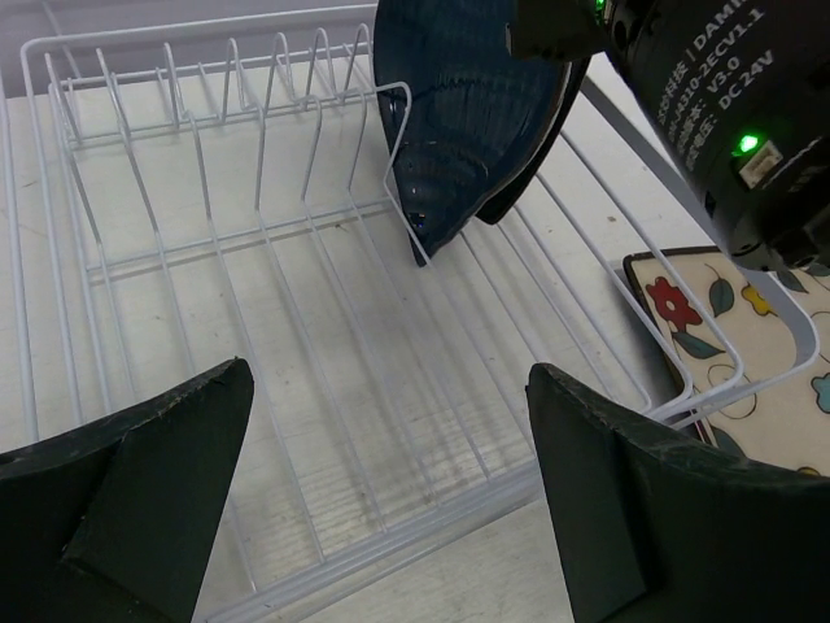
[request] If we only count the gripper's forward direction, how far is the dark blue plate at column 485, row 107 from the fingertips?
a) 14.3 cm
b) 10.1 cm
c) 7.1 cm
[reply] a)
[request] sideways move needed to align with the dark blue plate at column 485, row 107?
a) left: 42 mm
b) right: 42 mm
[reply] b)
